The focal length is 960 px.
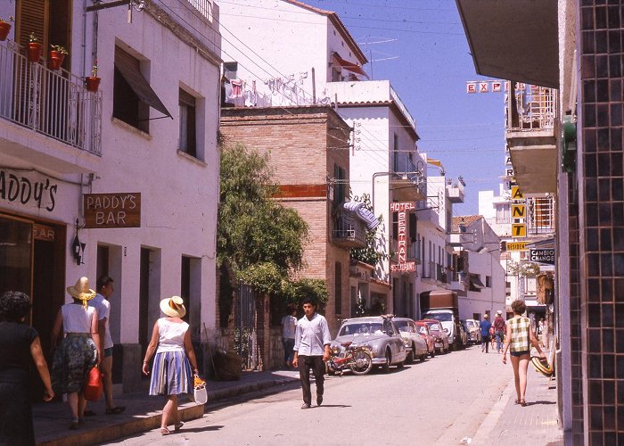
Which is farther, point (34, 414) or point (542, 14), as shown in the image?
point (34, 414)

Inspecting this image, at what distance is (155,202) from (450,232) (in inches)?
2150

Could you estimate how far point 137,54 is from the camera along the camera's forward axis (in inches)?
730

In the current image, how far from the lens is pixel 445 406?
16.5 meters

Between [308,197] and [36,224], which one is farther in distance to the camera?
[308,197]

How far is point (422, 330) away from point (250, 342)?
12.4 metres

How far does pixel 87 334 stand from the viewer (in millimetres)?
12078

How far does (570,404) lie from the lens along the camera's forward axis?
350 inches

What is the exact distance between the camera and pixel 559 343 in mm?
11547

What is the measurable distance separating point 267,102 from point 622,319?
34.7 meters

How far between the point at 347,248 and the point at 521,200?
11.7 m

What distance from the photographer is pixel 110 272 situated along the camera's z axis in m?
17.5

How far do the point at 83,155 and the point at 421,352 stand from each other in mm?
21392

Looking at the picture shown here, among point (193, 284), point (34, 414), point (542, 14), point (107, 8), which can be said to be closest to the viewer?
point (542, 14)

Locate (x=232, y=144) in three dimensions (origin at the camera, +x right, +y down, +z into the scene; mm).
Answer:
(-2978, -2912, 35875)

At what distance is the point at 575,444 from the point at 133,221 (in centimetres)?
822

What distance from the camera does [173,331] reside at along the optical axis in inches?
492

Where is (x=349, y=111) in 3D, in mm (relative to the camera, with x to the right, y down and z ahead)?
(1842, -5395, 46719)

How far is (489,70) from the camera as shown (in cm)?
1298

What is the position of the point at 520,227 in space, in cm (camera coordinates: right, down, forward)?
(580, 11, 2678)

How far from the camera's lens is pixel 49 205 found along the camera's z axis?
14.7 metres

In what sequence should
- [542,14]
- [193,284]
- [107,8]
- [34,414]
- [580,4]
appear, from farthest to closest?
[193,284] → [107,8] → [34,414] → [542,14] → [580,4]

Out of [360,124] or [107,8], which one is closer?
[107,8]
